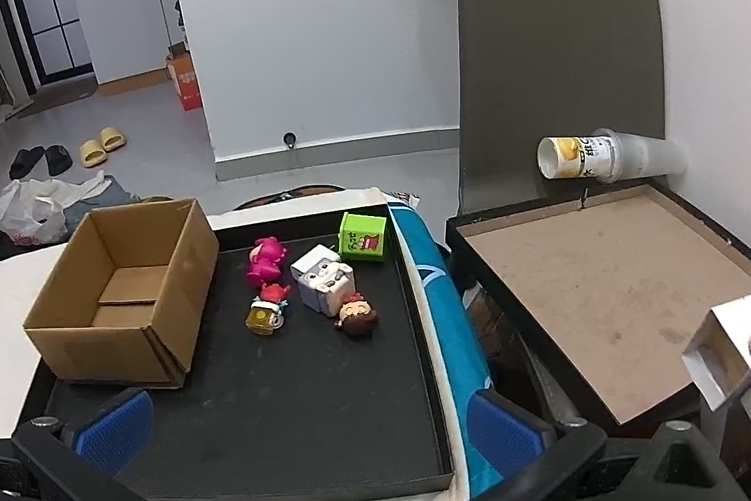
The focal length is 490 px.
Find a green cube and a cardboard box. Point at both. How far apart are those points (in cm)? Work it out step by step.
Green cube: at (362, 234), depth ≈ 55.7 cm
Cardboard box: at (117, 310), depth ≈ 58.3 cm
Offset across the image ≈ 31.6 cm
Depth offset = 58.3 - 55.7 = 2.6 cm
Distance = sqrt(offset across the image^2 + depth offset^2) = sqrt(31.6^2 + 2.6^2) = 31.7 cm
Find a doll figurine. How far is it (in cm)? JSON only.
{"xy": [267, 254], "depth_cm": 58.1}
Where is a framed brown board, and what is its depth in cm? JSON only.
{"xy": [606, 281], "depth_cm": 54.4}
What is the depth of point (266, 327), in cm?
51.8
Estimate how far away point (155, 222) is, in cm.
59.5
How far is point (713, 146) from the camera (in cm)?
57.2
